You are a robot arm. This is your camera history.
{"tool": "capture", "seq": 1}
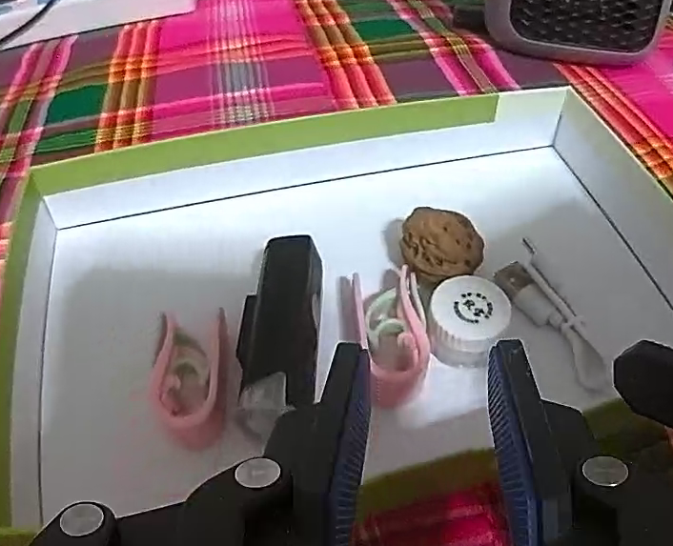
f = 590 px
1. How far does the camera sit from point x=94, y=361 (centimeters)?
19.8
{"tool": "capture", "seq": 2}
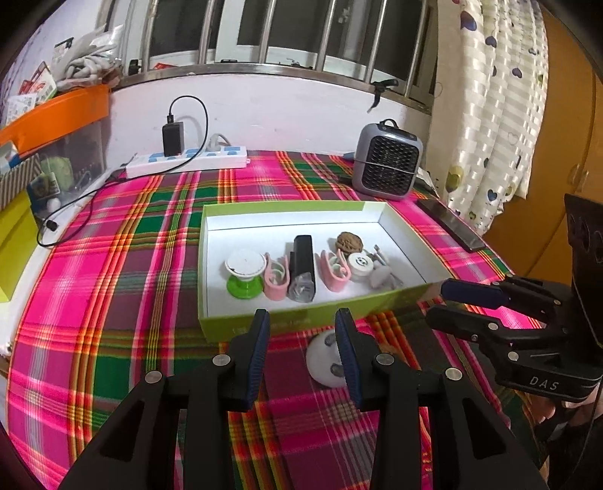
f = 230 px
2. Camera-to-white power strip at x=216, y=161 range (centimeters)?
39.9
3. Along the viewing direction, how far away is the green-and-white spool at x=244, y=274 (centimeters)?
17.6
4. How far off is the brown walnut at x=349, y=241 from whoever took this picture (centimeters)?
24.2
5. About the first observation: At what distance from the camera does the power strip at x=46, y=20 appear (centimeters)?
36.1
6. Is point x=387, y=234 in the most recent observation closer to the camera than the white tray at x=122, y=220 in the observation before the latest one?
No
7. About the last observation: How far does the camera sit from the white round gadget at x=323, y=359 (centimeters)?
15.0
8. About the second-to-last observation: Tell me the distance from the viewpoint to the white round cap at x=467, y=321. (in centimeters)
18.5
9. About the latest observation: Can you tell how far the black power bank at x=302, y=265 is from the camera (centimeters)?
20.2
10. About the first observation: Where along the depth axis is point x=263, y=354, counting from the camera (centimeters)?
17.0
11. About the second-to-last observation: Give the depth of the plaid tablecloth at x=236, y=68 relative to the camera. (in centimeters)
32.9
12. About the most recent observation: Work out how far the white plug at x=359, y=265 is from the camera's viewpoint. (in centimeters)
22.6
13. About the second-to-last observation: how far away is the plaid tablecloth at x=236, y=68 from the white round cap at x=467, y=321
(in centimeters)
22.2
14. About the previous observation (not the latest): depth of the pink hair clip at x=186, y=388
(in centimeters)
17.4
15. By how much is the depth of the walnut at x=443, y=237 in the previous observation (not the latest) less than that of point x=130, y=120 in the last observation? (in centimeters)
16.5
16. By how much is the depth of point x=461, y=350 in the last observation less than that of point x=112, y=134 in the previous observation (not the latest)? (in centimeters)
10.6
